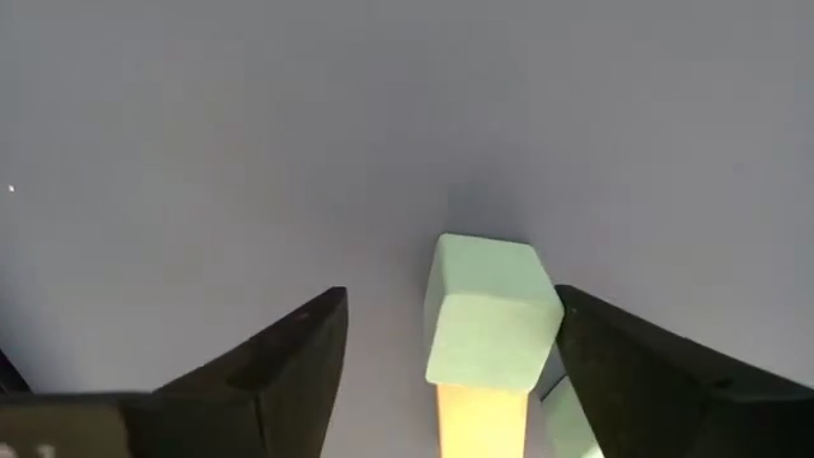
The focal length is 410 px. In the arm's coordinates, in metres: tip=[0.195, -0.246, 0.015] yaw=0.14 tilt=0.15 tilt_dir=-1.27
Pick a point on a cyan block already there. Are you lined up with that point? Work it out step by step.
Cyan block already there: pixel (492, 307)
Spot straight below the gripper: (448, 305)
Gap right in the picture: about 0.008 m
Gap up in the picture: about 0.009 m
Picture right, in the arm's axes = (cos(yaw), sin(yaw)) = (cos(0.14), sin(0.14)) = (0.990, 0.140)
Picture up, in the arm's axes = (-sin(yaw), cos(yaw)) = (-0.140, 0.990)
Move = gap right * picture right + gap up * picture up = 0.008 * (0.990, 0.140) + 0.009 * (-0.140, 0.990) = (0.007, 0.010) m
Goal = tip + move = (0.195, -0.246) + (0.007, 0.010) = (0.202, -0.236) m
Length of the move = sqrt(0.007^2 + 0.010^2) = 0.012 m
Lined up (within 0.02 m)? 0.012 < 0.02, so yes
